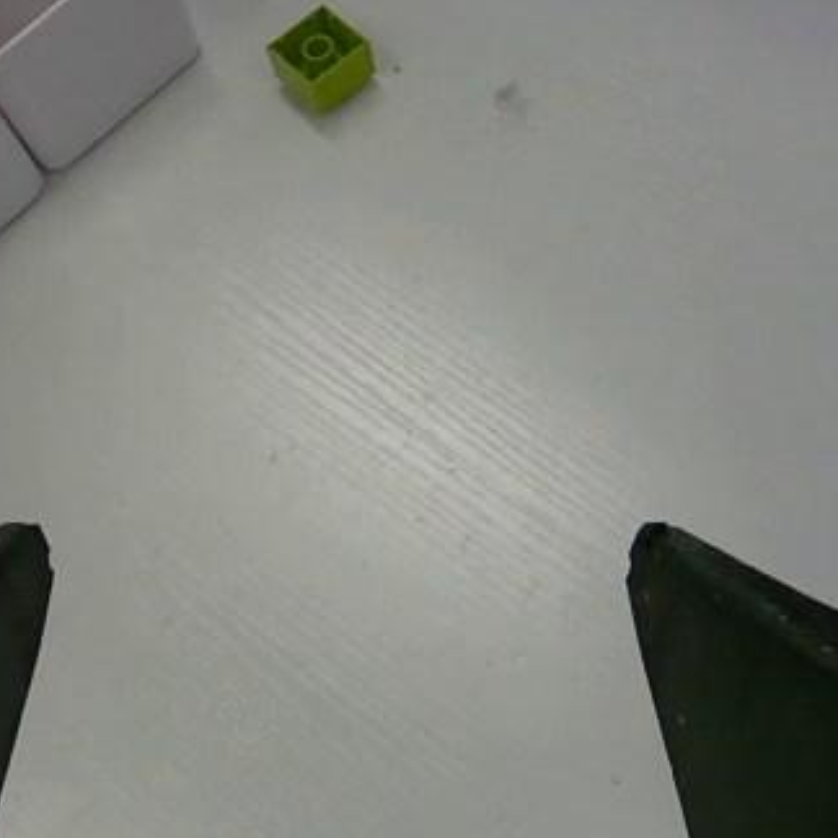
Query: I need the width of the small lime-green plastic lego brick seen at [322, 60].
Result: Looks like 37 millimeters.
